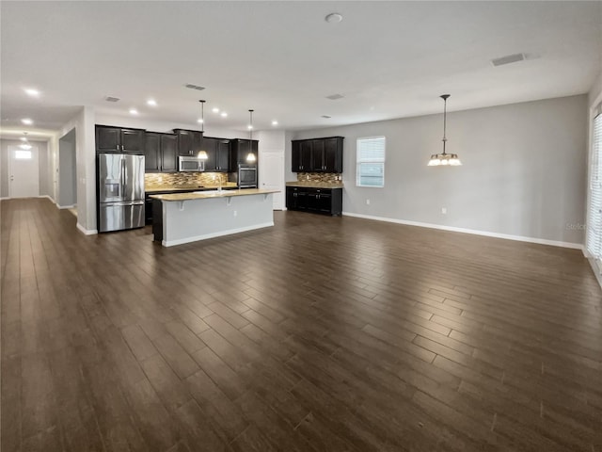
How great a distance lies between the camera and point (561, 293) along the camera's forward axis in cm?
358

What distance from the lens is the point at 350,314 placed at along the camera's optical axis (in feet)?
9.95

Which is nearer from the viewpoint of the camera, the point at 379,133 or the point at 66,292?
the point at 66,292

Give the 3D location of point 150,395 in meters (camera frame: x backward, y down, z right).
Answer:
(-1.93, 1.05, -0.94)

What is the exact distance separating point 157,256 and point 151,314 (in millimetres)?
2260

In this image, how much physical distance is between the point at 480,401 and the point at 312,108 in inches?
239

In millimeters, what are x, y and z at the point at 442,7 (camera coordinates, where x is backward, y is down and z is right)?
(-2578, -1819, 1178)

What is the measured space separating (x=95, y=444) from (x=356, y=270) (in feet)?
11.1

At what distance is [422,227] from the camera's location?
7.80 m

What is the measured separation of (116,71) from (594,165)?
7.06 metres

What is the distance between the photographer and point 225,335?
263 cm

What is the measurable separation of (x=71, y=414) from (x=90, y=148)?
6495 mm

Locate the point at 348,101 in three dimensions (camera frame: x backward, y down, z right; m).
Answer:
(-5.96, -2.40, 0.91)

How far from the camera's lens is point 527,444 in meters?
1.59

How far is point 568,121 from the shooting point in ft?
18.4

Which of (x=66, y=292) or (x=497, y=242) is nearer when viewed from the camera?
(x=66, y=292)

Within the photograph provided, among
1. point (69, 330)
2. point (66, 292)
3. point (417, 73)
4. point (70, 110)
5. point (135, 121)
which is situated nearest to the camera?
point (69, 330)

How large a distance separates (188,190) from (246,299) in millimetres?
6246

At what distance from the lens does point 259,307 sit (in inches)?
125

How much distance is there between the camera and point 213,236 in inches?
257

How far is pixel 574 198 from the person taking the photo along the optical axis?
5664mm

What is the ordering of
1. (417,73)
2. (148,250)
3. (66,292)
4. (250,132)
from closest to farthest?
1. (66,292)
2. (417,73)
3. (148,250)
4. (250,132)

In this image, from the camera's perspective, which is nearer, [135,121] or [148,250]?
[148,250]
